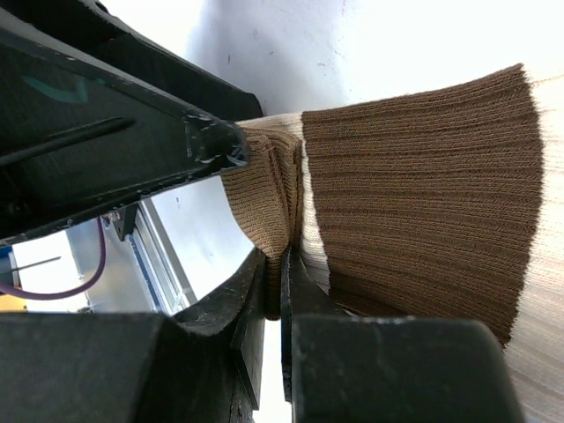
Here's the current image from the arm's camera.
1. What's the left-right separation from the fingertips to the sock located at (434, 202)?
4.7 cm to the right
2. From the camera, how far is the sock located at (434, 202)?
9.9 cm
